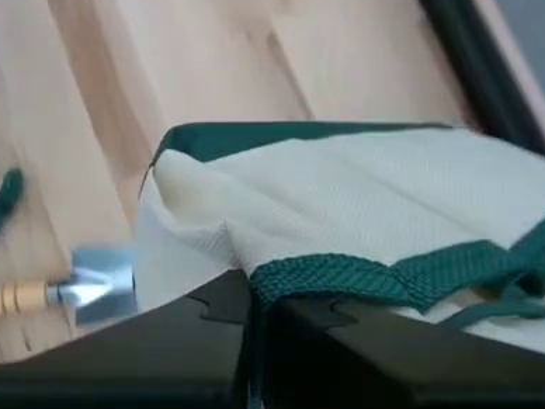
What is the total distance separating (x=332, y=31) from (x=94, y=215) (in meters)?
0.191

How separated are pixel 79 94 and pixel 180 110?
0.066m

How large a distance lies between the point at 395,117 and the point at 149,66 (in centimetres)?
15.9

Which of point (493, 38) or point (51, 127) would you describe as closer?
point (51, 127)

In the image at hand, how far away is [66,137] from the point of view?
272mm

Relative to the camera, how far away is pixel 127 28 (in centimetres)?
28.8

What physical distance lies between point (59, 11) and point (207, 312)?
0.287 meters

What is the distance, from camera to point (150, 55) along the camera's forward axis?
0.942ft

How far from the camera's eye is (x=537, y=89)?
31.1 cm

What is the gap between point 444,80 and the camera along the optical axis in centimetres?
30.9

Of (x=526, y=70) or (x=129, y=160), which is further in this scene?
(x=526, y=70)

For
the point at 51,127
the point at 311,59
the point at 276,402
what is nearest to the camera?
the point at 276,402

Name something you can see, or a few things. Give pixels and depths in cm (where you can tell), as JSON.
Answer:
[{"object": "silver trowel", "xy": [2, 298], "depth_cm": 23.6}, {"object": "cream bag", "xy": [416, 205]}]

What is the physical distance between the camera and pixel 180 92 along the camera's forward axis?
0.286 m

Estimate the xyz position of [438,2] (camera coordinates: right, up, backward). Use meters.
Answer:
(0.103, 0.127, -0.307)

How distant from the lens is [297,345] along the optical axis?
73 mm

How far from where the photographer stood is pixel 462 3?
0.996 ft

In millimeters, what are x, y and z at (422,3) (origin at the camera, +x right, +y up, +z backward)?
(95, 130, -316)
